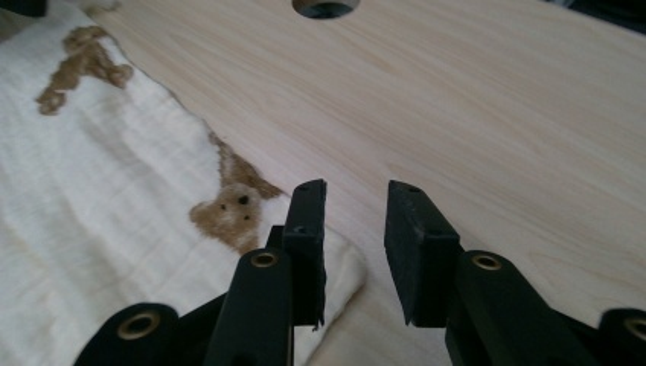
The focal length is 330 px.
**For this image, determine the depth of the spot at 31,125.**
199 millimetres

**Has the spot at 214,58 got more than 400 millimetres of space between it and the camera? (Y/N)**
N

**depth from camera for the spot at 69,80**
216 millimetres

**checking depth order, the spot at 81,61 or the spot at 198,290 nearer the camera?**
the spot at 198,290

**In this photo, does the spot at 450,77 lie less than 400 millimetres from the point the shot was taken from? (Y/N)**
Y

